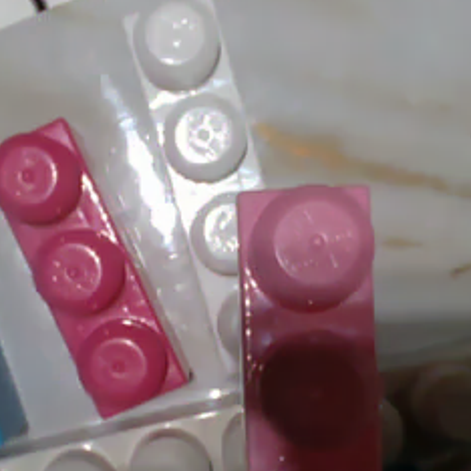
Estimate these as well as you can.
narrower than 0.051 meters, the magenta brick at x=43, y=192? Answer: yes
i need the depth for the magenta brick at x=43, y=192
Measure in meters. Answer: 0.270
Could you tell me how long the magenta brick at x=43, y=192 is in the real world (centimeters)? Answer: 8.7
